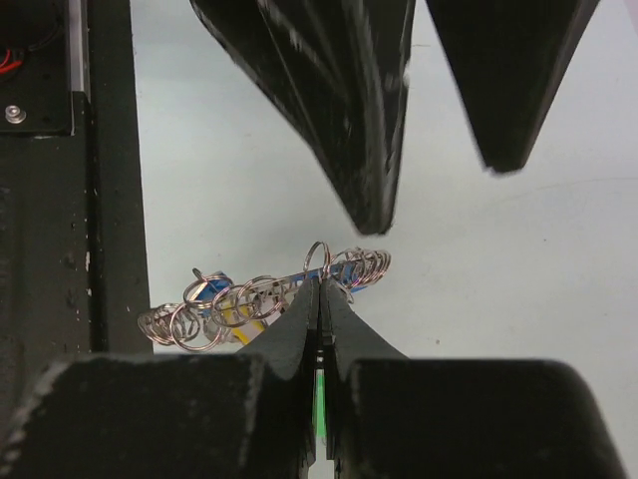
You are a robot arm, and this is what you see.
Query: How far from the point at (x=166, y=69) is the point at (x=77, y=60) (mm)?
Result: Close to 74 millimetres.
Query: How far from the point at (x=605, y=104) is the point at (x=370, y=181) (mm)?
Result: Close to 584 millimetres.
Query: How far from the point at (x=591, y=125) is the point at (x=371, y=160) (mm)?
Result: Close to 545 millimetres.
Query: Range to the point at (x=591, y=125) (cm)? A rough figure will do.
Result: The point at (x=591, y=125) sits about 50 centimetres away.
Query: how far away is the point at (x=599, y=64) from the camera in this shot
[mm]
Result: Somewhere near 537 millimetres.
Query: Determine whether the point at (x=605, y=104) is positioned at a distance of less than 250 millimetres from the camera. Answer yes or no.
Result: No
